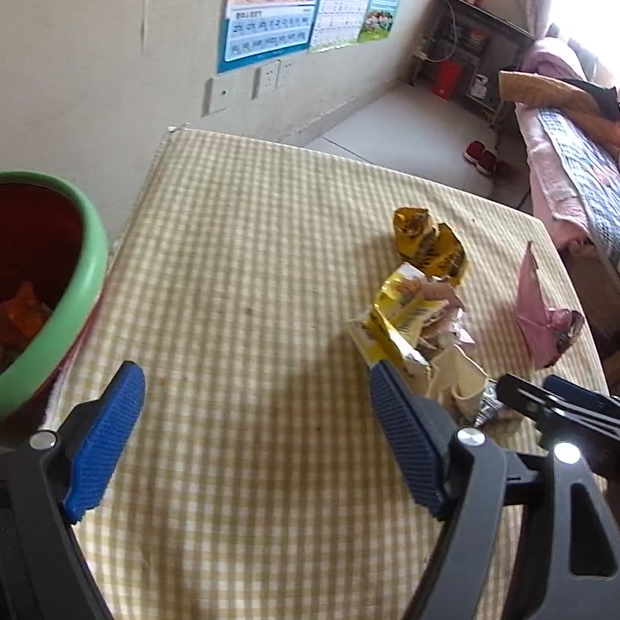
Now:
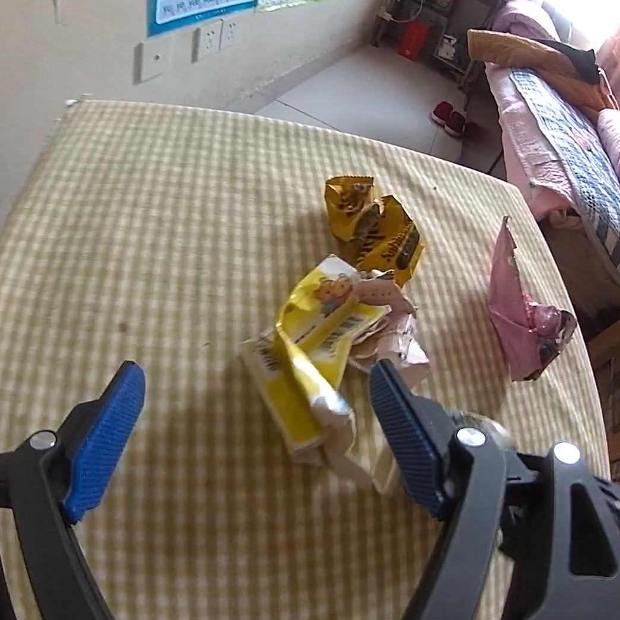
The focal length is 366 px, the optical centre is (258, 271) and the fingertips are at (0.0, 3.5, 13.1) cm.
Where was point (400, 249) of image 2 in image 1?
[452, 262]
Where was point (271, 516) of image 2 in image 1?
[366, 456]
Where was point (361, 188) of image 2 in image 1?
[420, 217]
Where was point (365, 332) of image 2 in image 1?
[431, 318]
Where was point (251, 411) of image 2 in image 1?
[349, 376]
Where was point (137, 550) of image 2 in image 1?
[260, 486]
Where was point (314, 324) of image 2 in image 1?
[394, 312]
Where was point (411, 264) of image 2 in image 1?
[459, 274]
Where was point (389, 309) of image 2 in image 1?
[447, 302]
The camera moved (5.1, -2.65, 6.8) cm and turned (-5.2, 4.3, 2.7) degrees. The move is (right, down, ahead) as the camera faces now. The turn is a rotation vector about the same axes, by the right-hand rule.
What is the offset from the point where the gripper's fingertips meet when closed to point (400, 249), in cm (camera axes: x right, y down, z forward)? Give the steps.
Same point in image 1: (452, 262)
Lens distortion: noticeable, but triangulation still works here
With the camera's turn undone = (452, 262) rotated by (5.2, -4.3, -2.7) degrees = (418, 221)
Disparity in y = 221 - 249 = -28 px
Pixels from centre = 221 - 271 = -50 px
Depth = (focal length * move down - pixels from centre * move ahead) / disparity = (366 * (-2.65) - (-50) * 6.8) / (-28) = (-969.9 - (-340)) / (-28) = -629.9 / (-28) = 22.5 cm
Right of the camera: about 9.2 cm
Down from the camera: about -1.4 cm
Offset = (right, down, depth) - fingertips = (9.2, -1.4, 22.5) - (0.0, 3.5, 13.1) = (9.2, -4.9, 9.4) cm
Between the fingers? no
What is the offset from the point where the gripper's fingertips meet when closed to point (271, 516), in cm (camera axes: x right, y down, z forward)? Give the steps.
Same point in image 1: (366, 456)
Lens distortion: too large to triangulate
Estimated depth: about 15.5 cm
Right of the camera: about 0.7 cm
Down from the camera: about 12.4 cm
Offset = (right, down, depth) - fingertips = (0.7, 12.4, 15.5) - (0.0, 3.5, 13.1) = (0.7, 8.9, 2.4) cm
Between the fingers? no
